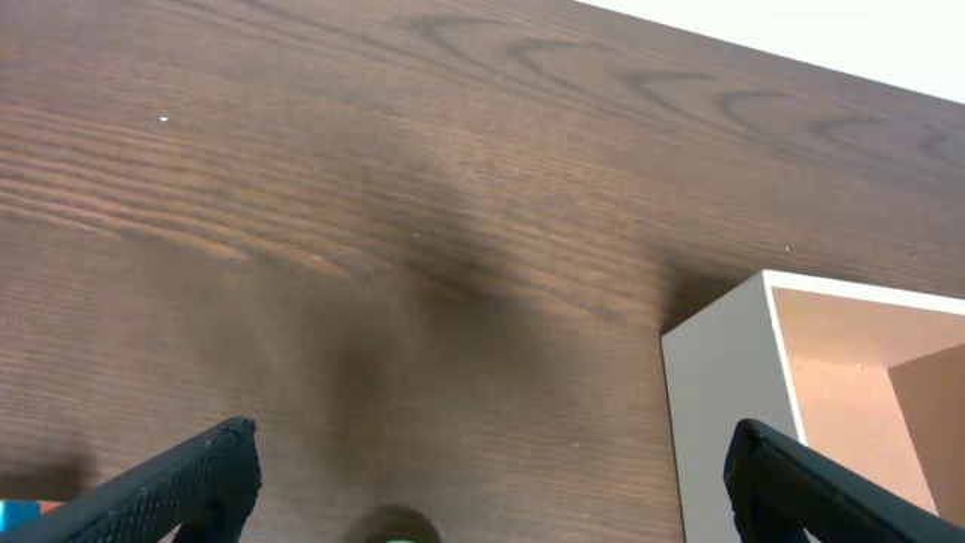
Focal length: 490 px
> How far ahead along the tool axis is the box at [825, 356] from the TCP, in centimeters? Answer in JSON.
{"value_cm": 21.2}
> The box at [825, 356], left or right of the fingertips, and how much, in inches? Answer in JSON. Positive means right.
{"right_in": 9.4}
